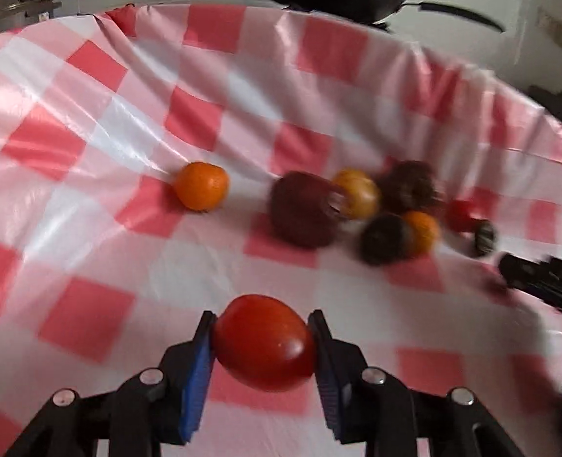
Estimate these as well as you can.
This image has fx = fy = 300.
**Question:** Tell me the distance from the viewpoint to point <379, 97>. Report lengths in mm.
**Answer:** 261

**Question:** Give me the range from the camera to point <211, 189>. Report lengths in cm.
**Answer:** 23.3

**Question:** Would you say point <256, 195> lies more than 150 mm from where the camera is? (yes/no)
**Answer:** yes

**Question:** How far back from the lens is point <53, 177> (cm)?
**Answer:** 16.0

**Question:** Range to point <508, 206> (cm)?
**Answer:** 30.0

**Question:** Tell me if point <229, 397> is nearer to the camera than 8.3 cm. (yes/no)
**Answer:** no

